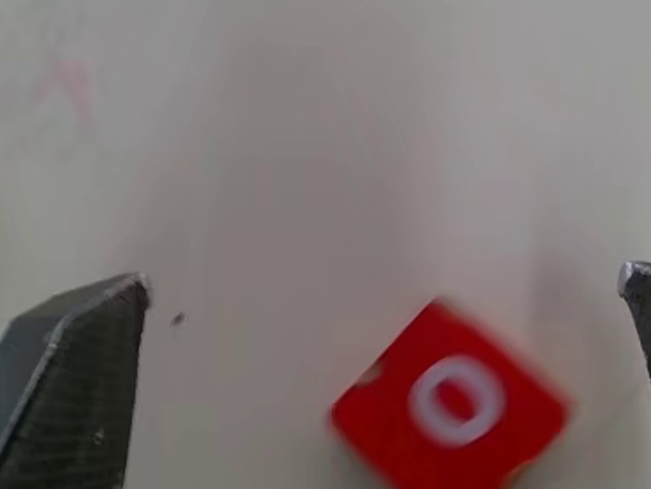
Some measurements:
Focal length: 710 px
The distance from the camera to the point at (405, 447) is 0.116m.
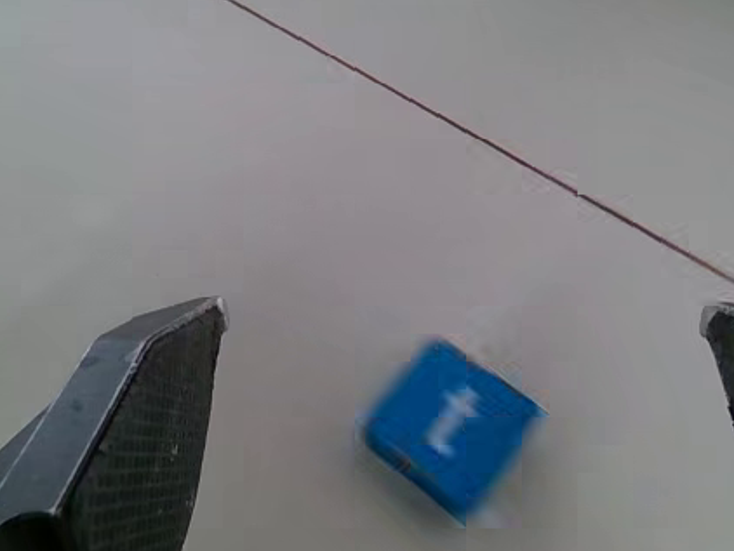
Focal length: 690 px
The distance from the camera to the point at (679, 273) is 0.192m.
